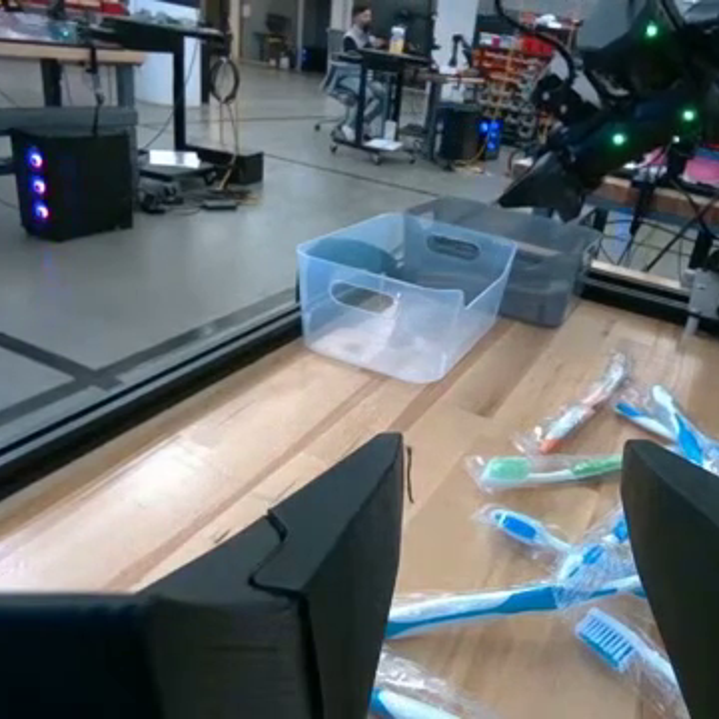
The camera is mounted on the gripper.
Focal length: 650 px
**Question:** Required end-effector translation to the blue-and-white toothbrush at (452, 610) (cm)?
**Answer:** Left: 1.4 centimeters, down: 14.9 centimeters, forward: 14.1 centimeters

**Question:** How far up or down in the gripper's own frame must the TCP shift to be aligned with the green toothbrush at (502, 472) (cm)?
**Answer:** Down: 14.8 centimeters

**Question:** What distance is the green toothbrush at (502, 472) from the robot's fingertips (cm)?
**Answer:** 30.6 centimeters

